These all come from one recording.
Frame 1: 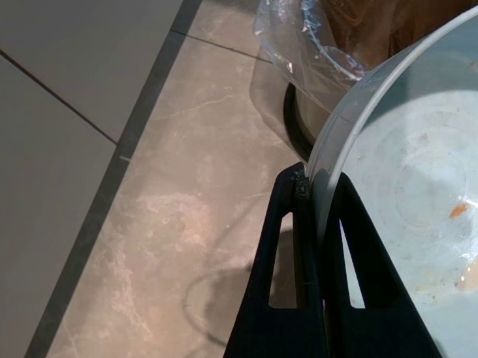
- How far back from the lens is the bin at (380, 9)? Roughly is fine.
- Approximately 53 cm.
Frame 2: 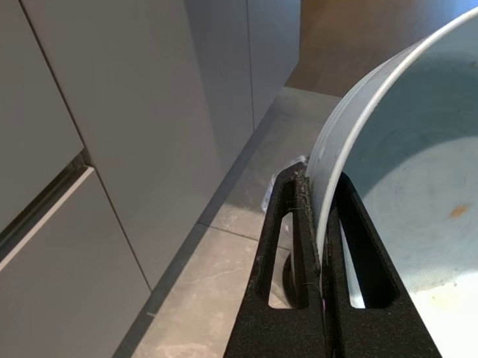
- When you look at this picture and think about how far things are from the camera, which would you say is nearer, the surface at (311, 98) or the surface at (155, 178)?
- The surface at (155, 178).
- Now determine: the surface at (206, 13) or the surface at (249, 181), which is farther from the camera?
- The surface at (249, 181).
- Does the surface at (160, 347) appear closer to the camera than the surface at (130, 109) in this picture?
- No.
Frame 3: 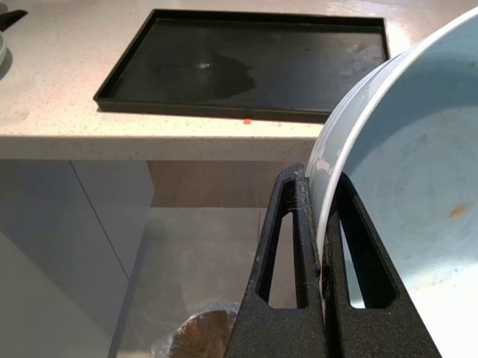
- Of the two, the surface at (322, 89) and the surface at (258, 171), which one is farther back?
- The surface at (258, 171).
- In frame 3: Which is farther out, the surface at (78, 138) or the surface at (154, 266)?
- The surface at (154, 266).
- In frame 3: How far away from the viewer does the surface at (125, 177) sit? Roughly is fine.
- Approximately 121 cm.
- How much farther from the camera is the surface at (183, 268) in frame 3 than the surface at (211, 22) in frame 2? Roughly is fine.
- 62 cm.
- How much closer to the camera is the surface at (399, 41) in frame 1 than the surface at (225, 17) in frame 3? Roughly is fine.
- 12 cm.
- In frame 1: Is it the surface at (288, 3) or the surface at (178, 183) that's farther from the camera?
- The surface at (178, 183).
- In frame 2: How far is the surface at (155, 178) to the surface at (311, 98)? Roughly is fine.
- Approximately 78 cm.
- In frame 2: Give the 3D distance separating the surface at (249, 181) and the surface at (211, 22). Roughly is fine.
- Approximately 47 cm.
